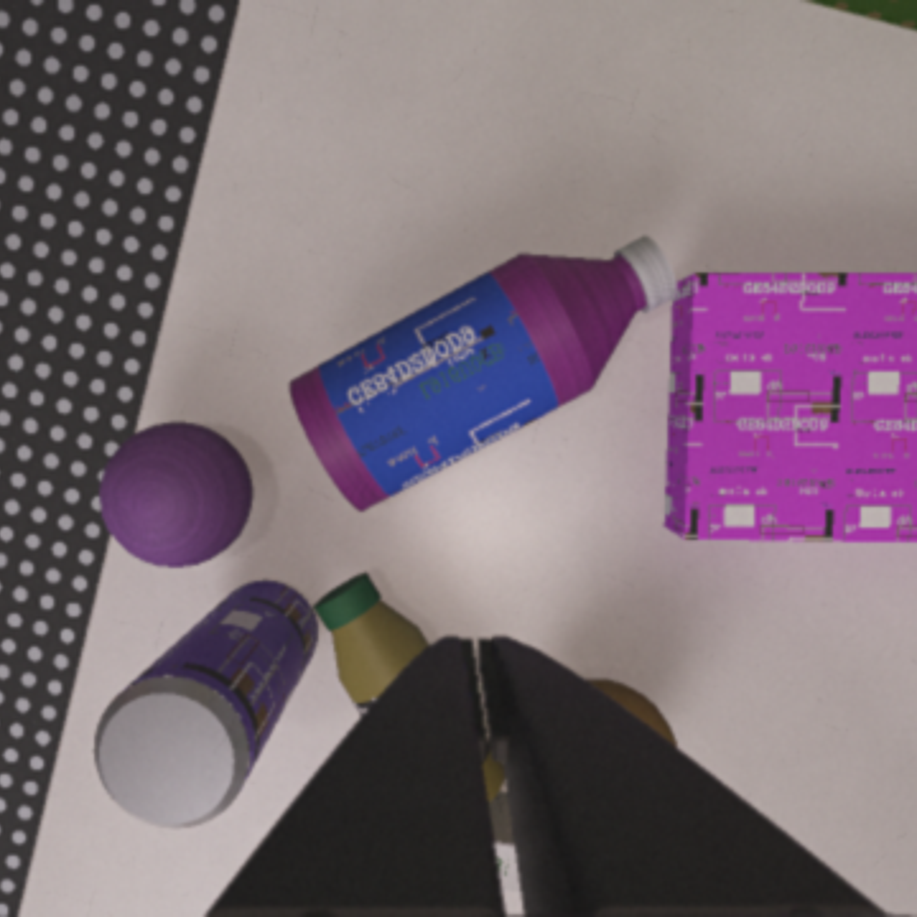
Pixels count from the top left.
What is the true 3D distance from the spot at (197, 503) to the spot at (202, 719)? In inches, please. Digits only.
4

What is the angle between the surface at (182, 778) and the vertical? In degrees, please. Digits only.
90

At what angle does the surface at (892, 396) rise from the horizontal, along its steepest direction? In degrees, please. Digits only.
0

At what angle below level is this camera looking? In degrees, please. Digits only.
85

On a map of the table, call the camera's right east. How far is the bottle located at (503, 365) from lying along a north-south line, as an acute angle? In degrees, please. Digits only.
66

